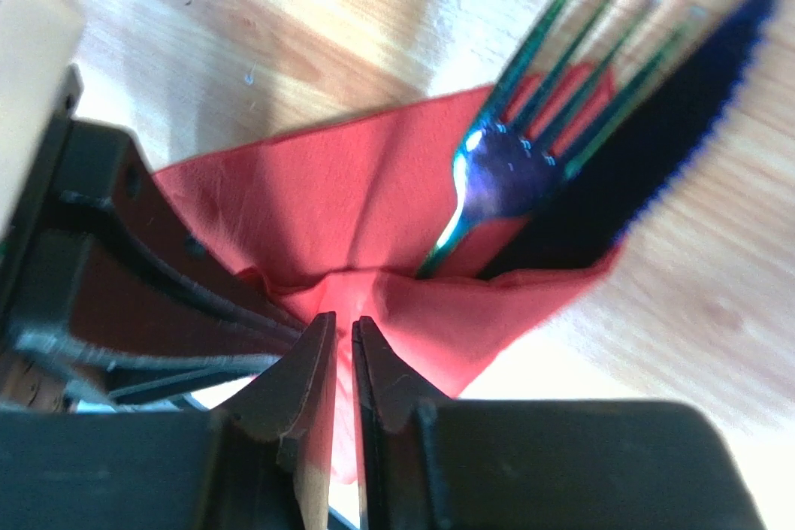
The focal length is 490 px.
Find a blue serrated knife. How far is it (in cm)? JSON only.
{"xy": [572, 231], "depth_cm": 11.2}
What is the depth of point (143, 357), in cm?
11.6
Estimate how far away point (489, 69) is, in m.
0.102
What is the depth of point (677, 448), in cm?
3.2
